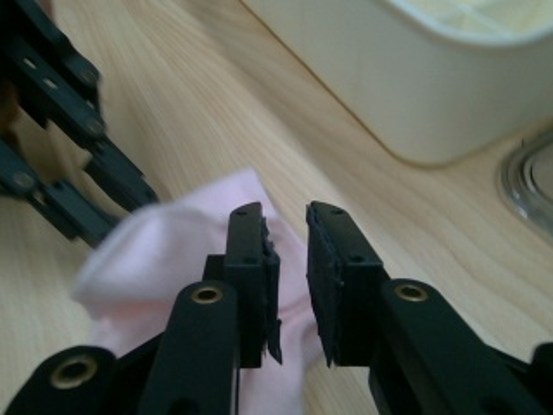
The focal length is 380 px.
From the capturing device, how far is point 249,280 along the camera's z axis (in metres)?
0.07

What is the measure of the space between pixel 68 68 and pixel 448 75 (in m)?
0.15

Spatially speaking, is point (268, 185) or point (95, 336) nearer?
point (95, 336)

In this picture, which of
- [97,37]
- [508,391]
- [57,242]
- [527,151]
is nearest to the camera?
[508,391]

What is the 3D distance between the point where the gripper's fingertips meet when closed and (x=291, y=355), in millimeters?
61

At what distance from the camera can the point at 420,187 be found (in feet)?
0.65

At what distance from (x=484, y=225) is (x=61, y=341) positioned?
0.647 feet

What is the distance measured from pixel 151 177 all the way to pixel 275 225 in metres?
0.07

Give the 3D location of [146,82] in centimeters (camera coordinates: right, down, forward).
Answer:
(-8.9, -8.5, 25.0)

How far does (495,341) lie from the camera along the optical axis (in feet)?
0.50

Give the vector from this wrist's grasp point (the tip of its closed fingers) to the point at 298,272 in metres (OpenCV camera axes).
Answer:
(0.008, 0.023, 0.058)

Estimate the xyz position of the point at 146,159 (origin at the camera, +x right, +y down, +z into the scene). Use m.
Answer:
(-0.074, -0.027, 0.209)

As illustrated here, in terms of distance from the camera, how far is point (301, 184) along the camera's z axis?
199 mm

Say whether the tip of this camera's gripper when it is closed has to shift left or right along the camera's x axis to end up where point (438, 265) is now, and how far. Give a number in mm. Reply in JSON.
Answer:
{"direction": "right", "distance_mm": 70}

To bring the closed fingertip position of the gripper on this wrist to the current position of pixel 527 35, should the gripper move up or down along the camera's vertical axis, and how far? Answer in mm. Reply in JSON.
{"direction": "up", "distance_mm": 67}

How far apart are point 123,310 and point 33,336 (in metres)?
0.05

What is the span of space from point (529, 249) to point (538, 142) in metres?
0.07

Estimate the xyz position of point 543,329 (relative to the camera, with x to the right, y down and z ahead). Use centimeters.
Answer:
(10.7, 4.9, 15.6)

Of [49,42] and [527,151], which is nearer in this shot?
[49,42]

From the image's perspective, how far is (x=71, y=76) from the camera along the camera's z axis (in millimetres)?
156

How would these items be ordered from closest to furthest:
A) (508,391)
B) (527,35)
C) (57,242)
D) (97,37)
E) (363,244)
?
1. (508,391)
2. (363,244)
3. (527,35)
4. (57,242)
5. (97,37)

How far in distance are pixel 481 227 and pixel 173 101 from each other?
0.19 m

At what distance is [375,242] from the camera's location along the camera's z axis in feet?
0.59

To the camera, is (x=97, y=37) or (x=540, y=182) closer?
(x=540, y=182)

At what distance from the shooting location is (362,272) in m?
0.07

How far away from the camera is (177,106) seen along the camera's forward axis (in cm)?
23.5

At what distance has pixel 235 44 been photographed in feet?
0.90
